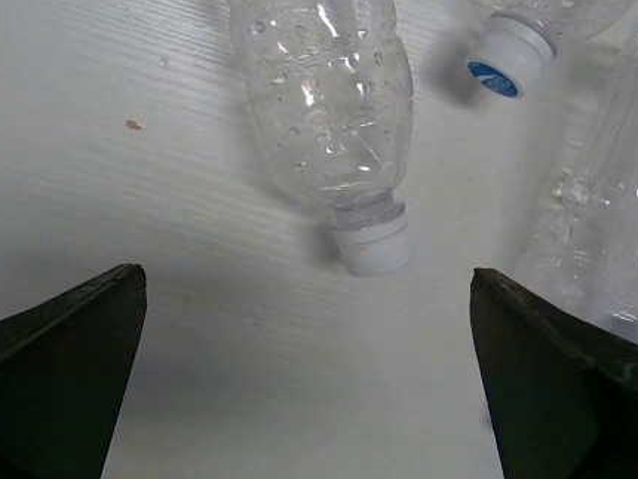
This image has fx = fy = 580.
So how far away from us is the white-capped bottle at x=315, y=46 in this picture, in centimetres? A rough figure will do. 20
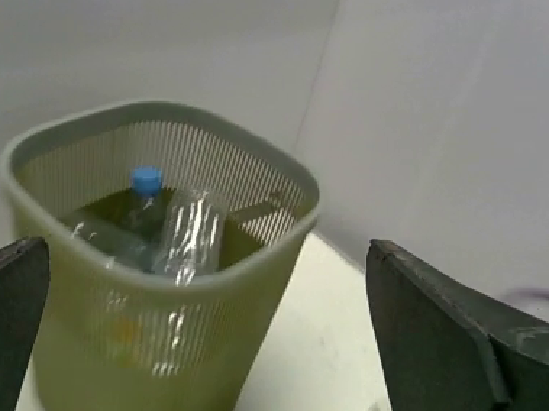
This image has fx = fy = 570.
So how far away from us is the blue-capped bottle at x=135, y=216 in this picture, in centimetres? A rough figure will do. 64
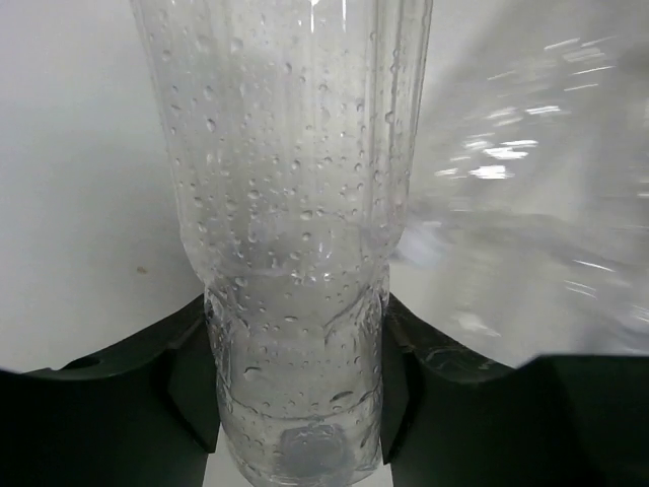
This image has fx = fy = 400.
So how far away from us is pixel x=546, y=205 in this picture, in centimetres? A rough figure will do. 28
